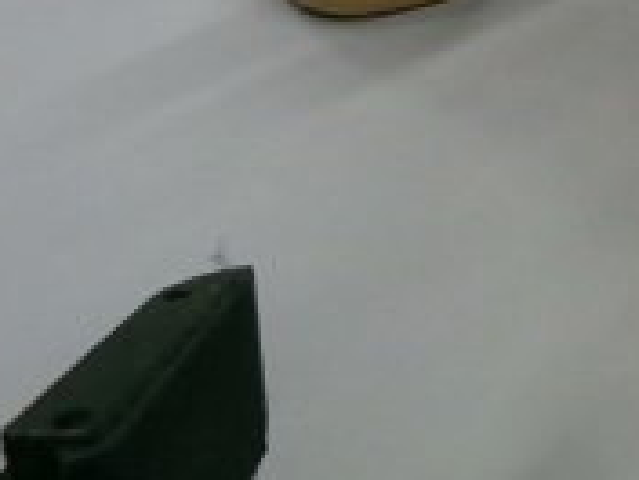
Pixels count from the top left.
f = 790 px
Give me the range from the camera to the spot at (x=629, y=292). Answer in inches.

I'd estimate 7.2 inches.

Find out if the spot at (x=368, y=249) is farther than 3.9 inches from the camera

yep

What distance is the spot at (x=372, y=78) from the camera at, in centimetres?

Close to 24.2 centimetres.

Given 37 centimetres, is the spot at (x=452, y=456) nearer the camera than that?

yep

